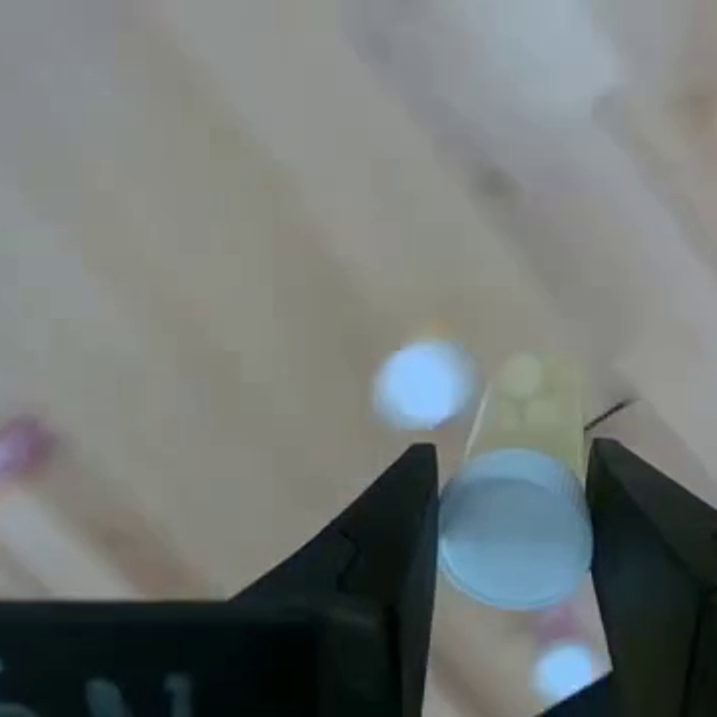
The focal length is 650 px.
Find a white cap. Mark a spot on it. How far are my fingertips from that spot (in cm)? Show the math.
Where the fingertips would meet: pixel (499, 472), depth: about 10.9 cm
White cap: pixel (425, 379), depth: about 20.3 cm
Ahead = object depth - fingertip depth = 20.3 - 10.9 = 9.4 cm
Right of the fingertips: about -1.4 cm
Down from the fingertips: about -1.3 cm
Total distance = sqrt(ahead^2 + right^2 + down^2) = sqrt(9.4^2 + (-1.4)^2 + (-1.3)^2) = 9.6 cm
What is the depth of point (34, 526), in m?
0.334
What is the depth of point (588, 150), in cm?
28.5
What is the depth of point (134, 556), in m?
0.338
